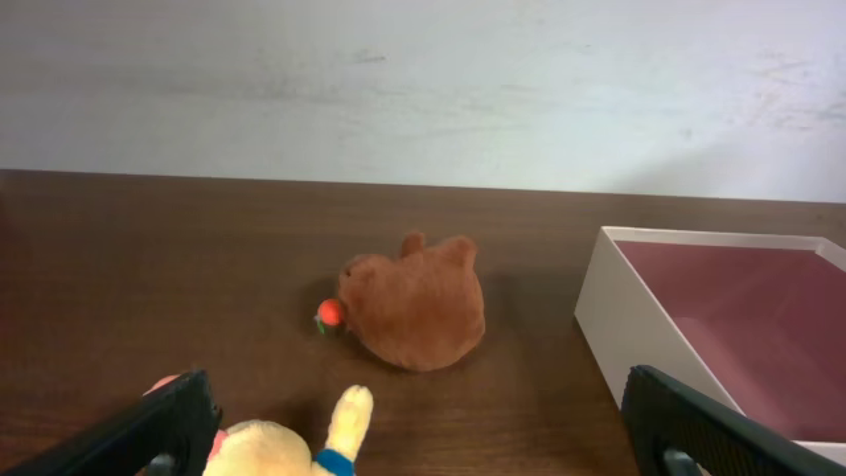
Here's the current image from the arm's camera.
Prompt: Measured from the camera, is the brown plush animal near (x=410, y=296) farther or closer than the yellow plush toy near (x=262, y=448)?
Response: farther

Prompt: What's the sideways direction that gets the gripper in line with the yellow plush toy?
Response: left

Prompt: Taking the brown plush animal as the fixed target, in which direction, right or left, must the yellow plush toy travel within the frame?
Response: right

